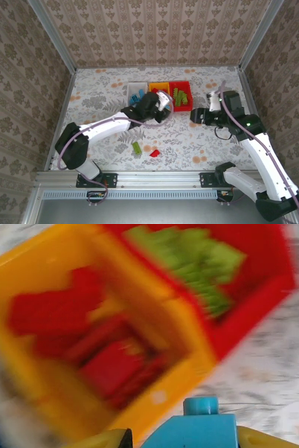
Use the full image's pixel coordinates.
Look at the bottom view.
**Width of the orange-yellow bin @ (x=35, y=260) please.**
Approx. 125 mm

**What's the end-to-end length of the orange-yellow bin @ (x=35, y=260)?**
Approx. 180 mm

